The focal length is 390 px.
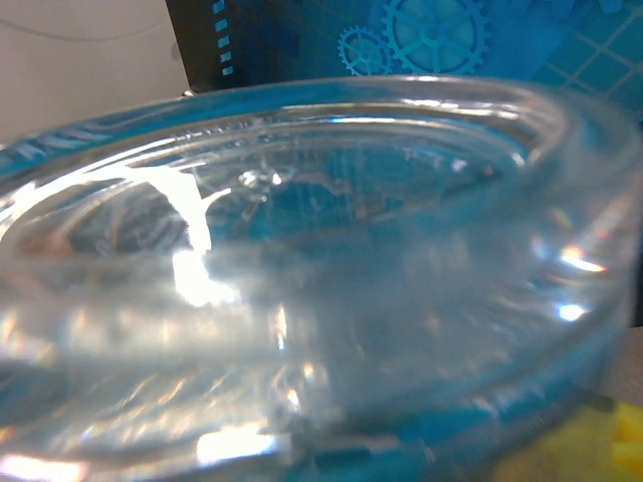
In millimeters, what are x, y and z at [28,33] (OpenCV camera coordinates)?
(-1170, -841, 1551)

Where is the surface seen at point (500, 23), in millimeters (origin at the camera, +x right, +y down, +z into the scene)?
(173, -215, 378)

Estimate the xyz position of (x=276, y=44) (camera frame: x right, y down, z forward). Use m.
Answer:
(-0.068, -0.294, 0.573)

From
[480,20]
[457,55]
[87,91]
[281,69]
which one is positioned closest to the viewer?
[480,20]

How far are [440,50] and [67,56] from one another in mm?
1914

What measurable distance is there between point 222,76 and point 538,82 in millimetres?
527

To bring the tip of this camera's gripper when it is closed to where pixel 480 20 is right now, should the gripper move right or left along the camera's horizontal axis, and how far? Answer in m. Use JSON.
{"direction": "right", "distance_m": 0.155}

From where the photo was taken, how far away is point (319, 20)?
496 mm

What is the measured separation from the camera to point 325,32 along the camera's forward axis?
1.667ft

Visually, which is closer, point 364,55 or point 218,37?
point 364,55

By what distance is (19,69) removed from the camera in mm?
1593

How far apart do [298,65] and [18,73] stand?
1.64m

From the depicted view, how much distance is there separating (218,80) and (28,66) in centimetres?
142.0

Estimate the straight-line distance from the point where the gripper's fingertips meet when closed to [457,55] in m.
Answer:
0.44

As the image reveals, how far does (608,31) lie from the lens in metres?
0.34

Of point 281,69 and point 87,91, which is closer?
point 281,69

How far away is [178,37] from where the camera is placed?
68.7 centimetres

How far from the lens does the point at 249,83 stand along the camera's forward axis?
0.69 metres

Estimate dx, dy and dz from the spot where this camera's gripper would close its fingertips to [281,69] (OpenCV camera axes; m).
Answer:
(-0.066, -0.309, 0.520)

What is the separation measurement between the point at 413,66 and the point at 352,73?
0.10 metres

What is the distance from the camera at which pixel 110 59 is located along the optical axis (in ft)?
6.30

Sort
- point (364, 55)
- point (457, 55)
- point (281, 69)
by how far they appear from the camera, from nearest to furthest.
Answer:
point (457, 55) → point (364, 55) → point (281, 69)

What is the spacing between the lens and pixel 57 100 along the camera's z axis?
180.0 centimetres

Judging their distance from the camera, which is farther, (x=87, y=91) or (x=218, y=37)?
(x=87, y=91)

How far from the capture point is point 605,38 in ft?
1.12

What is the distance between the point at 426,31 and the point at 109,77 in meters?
2.04
